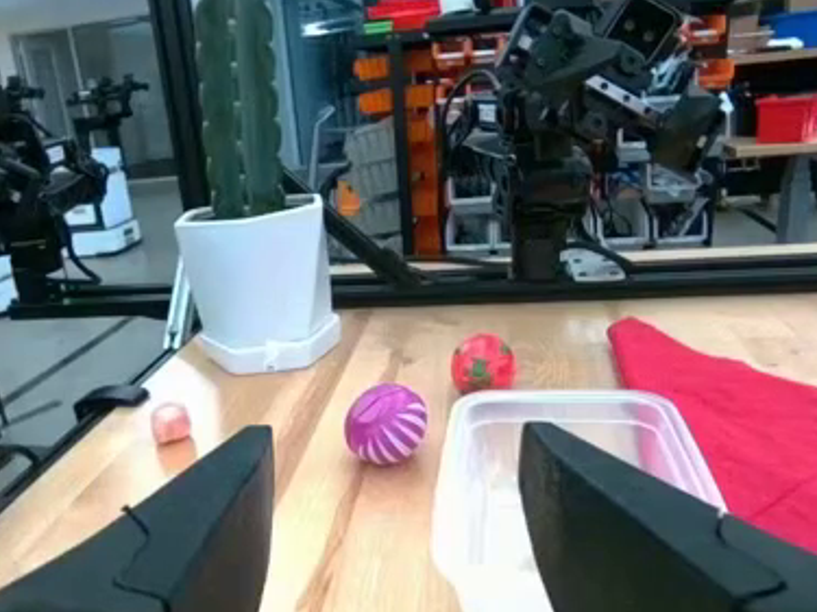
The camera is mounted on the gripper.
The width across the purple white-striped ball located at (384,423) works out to 5.4cm.
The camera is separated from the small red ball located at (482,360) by 51.0cm.
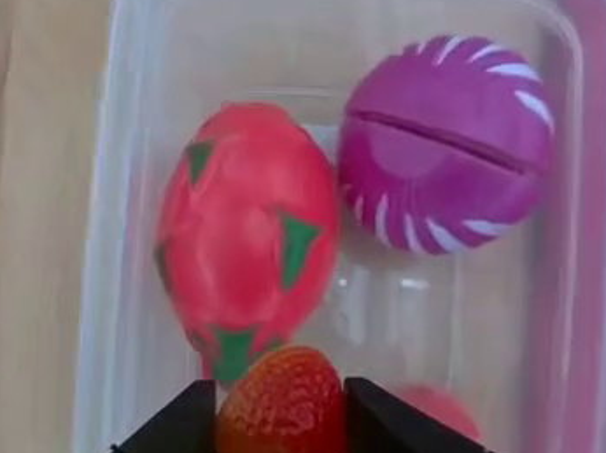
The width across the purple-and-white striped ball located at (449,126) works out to 5.0cm.
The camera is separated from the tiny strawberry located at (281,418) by 9.5cm.
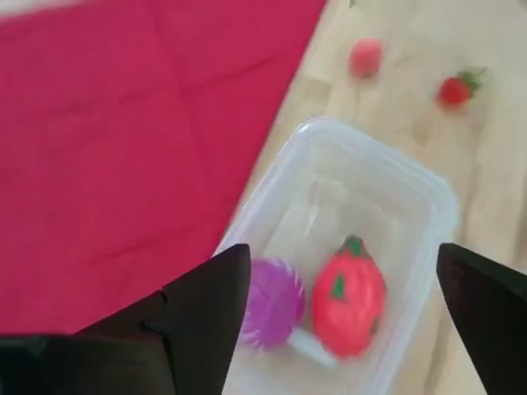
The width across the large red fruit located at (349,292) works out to 4.6cm.
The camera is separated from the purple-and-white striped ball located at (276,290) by 21.0cm.
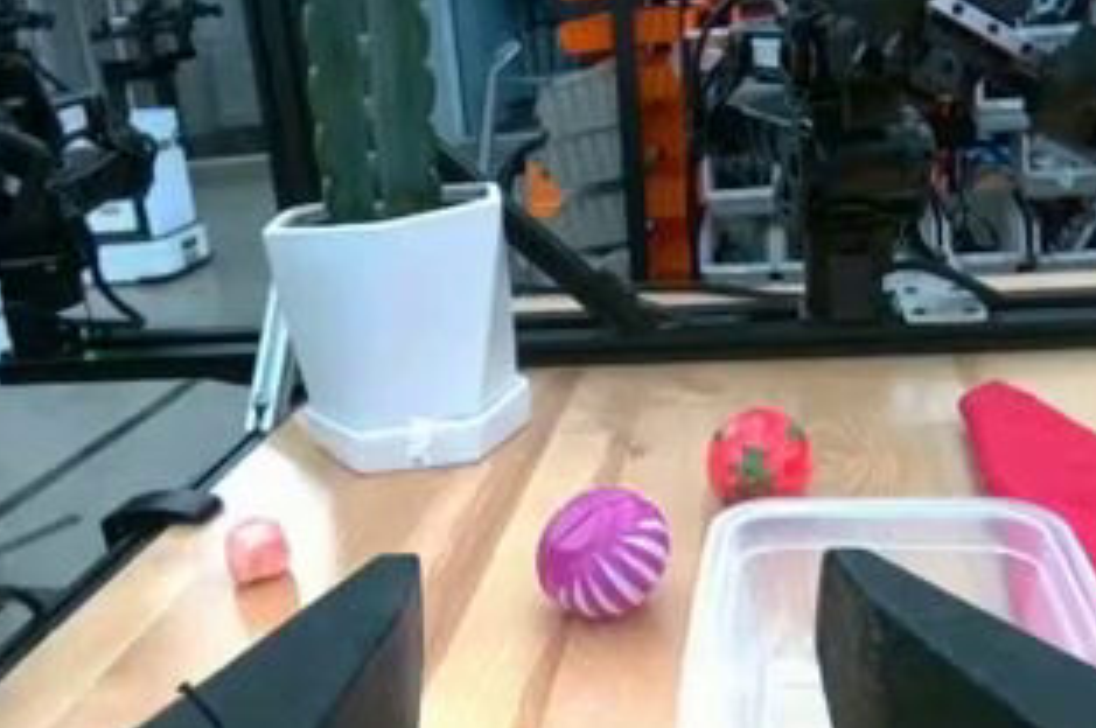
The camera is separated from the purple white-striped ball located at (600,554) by 44.3cm.
